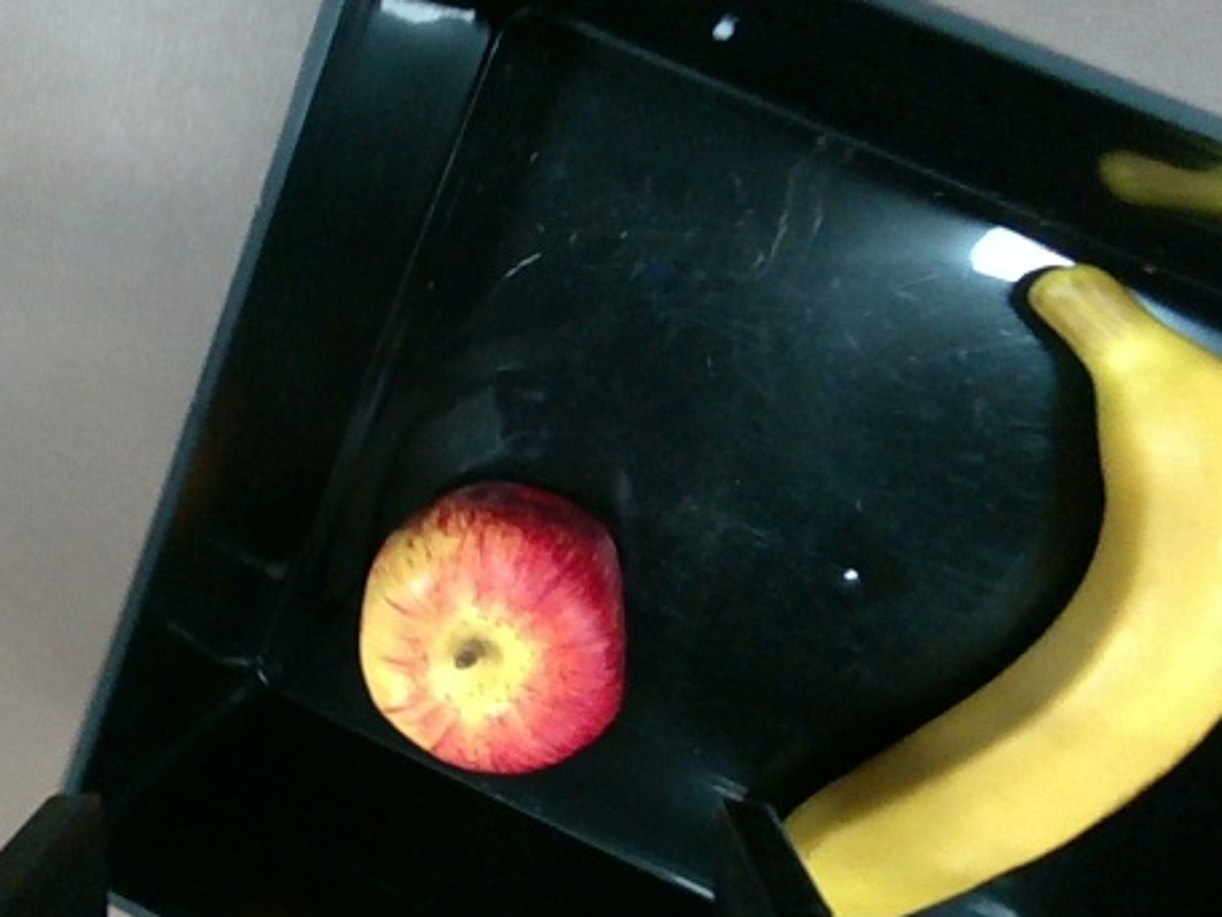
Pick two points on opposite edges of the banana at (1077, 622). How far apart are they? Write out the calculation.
True size ≈ 14.8 cm
Endpoints: (954, 897), (1201, 350)
Size in the image = sqrt((1201 - 954)^2 + (897 - 350)^2) = 600 px
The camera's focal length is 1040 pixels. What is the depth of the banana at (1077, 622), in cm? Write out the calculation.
Distance = focal length * true size / size in the image = 1040 * 14.8 / 600 = 25.7 cm
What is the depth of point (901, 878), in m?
0.27
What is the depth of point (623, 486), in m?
0.30
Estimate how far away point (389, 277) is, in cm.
28.7
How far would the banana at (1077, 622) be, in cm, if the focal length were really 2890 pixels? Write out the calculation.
Distance = focal length * true size / size in the image = 2890 * 14.8 / 600 = 71.3 cm
